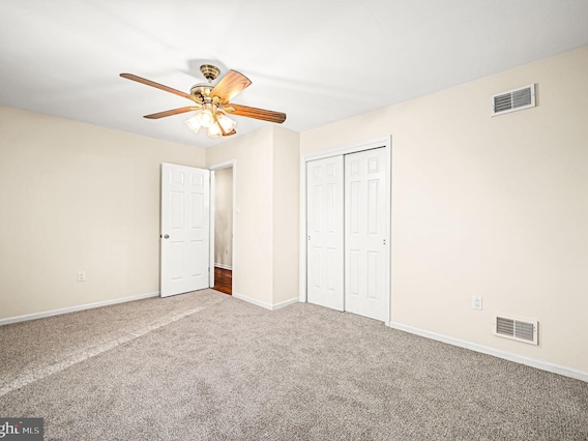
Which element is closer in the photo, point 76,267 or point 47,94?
point 47,94

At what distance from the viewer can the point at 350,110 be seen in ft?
10.5

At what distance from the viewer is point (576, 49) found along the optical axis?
1954 mm

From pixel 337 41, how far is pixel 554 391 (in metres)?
2.92

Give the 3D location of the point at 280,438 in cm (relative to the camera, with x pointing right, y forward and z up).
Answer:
(-7, 148, -120)

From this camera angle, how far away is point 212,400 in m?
1.82

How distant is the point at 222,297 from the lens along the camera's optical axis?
423cm

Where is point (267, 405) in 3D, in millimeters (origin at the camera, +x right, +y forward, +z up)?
(-166, 1755, -1203)

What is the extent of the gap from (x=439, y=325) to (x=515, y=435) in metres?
1.23

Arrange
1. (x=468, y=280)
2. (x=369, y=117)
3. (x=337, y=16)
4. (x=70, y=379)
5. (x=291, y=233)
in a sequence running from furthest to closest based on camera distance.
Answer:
(x=291, y=233)
(x=369, y=117)
(x=468, y=280)
(x=70, y=379)
(x=337, y=16)

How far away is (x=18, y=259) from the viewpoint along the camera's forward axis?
10.8ft

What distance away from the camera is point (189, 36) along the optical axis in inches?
75.4

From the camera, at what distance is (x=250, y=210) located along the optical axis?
4.06 meters

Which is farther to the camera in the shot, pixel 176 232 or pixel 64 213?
pixel 176 232

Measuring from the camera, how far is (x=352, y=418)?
1617mm

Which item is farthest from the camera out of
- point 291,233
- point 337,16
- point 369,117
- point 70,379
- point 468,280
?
point 291,233

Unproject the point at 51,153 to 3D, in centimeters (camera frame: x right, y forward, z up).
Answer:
(-305, 350, 84)

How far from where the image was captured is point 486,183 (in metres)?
2.38

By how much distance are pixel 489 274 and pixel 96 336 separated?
389cm

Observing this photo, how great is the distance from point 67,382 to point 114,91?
8.58ft

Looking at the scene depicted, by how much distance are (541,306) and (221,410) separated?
255cm

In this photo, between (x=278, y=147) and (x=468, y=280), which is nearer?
(x=468, y=280)

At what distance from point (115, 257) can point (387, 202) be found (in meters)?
3.87
